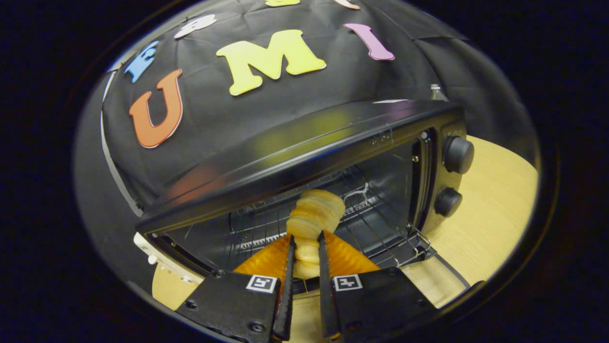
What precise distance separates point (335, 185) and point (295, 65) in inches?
18.08

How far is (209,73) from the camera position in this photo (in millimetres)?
372

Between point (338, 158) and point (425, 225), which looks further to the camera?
point (425, 225)

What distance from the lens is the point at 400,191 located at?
0.154 meters

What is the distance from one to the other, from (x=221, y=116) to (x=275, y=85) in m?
0.199

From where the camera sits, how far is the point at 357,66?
1.410 feet

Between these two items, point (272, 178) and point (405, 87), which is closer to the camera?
point (272, 178)

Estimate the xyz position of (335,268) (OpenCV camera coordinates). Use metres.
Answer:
(0.019, 0.070, 0.082)

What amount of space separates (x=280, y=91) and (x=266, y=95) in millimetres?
44

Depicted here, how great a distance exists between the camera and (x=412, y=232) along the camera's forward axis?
0.151 meters

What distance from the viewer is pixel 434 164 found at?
100mm

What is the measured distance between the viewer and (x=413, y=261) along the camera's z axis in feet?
0.422

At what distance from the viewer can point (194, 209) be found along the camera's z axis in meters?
0.075

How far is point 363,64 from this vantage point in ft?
1.405

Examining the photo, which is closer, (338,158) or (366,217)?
(338,158)

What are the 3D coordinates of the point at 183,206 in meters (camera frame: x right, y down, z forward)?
(-0.075, 0.024, 0.075)

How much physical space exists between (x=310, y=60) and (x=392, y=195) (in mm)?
532
